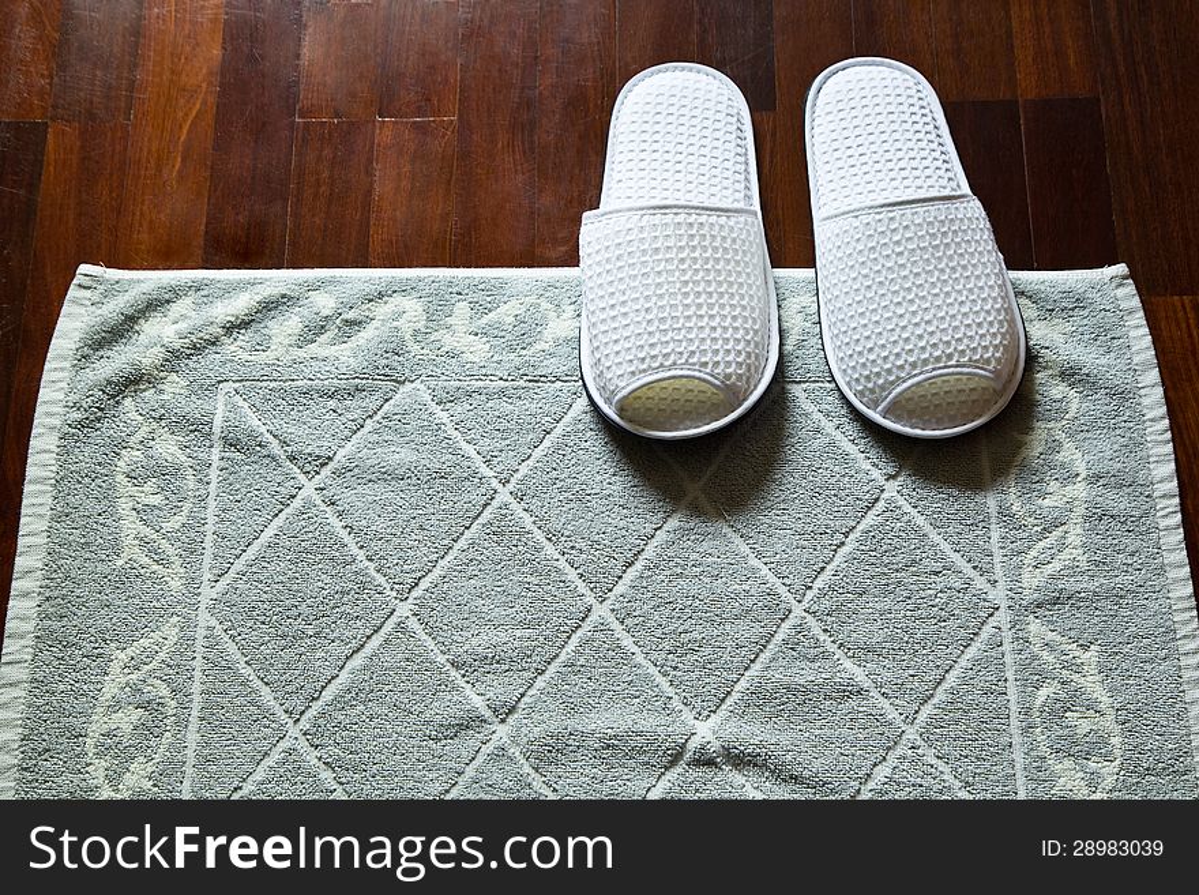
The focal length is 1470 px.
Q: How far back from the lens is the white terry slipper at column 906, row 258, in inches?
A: 37.0 in.
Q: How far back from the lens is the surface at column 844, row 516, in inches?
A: 37.2 in.
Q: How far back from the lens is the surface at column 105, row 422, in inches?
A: 38.2 in.
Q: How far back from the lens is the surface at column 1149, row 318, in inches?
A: 39.0 in.
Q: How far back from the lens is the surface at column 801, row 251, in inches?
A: 39.6 in.
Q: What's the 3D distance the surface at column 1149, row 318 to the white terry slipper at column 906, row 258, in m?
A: 0.185 m.
